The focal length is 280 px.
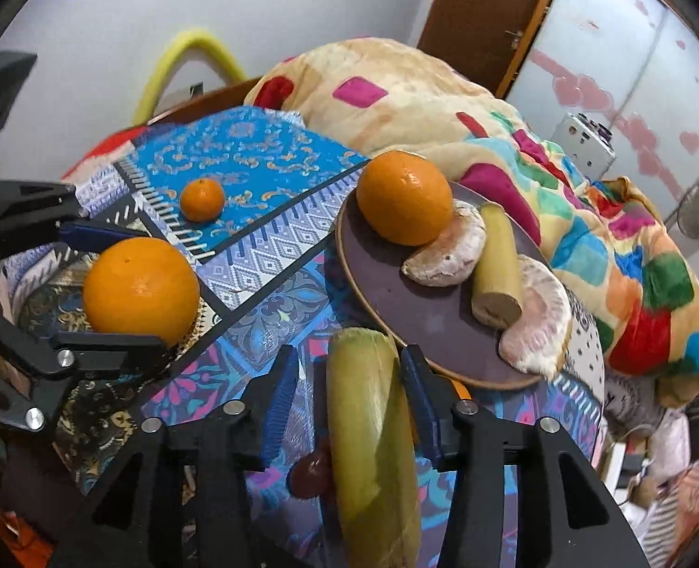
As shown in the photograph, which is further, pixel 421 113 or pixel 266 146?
pixel 421 113

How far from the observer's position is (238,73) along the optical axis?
999 mm

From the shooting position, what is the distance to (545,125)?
1.308m

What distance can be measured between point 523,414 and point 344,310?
13.8cm

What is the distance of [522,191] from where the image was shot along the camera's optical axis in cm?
38.1

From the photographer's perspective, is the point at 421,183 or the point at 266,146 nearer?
the point at 421,183

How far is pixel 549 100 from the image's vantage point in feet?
3.897

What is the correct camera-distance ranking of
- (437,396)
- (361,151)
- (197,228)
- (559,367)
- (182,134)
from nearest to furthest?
(437,396) < (559,367) < (197,228) < (182,134) < (361,151)

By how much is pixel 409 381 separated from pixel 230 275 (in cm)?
12.1

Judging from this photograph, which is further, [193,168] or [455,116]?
[455,116]

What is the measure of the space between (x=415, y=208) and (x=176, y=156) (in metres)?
0.229

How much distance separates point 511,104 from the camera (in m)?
1.374

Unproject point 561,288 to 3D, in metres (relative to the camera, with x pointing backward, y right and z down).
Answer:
(-0.174, 0.162, 0.003)

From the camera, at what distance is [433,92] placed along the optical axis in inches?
21.83

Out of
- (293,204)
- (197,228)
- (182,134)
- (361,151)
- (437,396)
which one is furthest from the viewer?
(361,151)

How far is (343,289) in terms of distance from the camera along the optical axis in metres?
0.175

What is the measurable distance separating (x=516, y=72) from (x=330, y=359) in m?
2.051

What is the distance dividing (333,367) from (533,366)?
12.3 centimetres

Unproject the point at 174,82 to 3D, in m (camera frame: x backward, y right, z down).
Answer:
(-0.796, -0.728, -0.843)

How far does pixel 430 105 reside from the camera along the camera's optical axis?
1.471 feet

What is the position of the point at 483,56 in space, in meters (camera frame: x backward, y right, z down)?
(-1.607, 1.116, -1.886)

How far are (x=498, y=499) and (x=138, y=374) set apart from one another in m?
0.160

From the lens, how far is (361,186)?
7.01 inches
